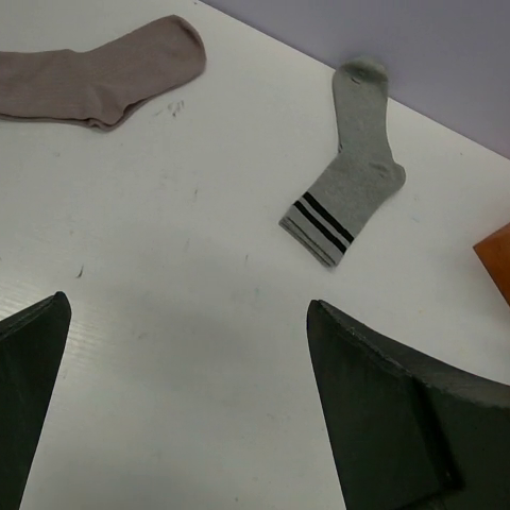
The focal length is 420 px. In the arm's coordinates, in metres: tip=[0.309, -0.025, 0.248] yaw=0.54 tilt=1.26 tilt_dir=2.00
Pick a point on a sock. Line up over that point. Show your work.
Sock: pixel (364, 175)
Spot straight below the gripper: (108, 369)
Gap right in the picture: about 0.287 m
Gap up in the picture: about 0.241 m
Picture right, in the arm's axes = (cos(yaw), sin(yaw)) = (cos(0.54), sin(0.54)) = (0.858, 0.514)
Picture up, in the arm's axes = (-sin(yaw), cos(yaw)) = (-0.514, 0.858)
Move = gap right * picture right + gap up * picture up = 0.287 * (0.858, 0.514) + 0.241 * (-0.514, 0.858) = (0.122, 0.354) m
New position = tip + move = (0.309, -0.025) + (0.122, 0.354) = (0.431, 0.329) m
Length of the move = sqrt(0.122^2 + 0.354^2) = 0.374 m
Already lined up (within 0.02 m)? 0.374 >= 0.02, so no
